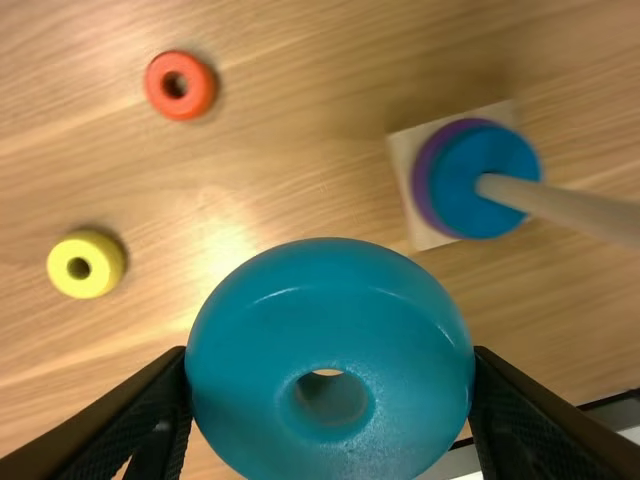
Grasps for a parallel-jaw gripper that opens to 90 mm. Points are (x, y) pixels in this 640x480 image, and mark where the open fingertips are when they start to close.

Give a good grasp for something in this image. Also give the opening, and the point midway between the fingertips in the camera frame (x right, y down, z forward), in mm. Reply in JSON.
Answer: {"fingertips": [[66, 221], [120, 300]], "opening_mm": 69, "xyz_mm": [-169, 18, 286]}

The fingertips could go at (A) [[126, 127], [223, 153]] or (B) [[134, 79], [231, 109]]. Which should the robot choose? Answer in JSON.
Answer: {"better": "B", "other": "misses"}

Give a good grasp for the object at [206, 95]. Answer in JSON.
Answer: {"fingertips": [[170, 134], [200, 43]]}

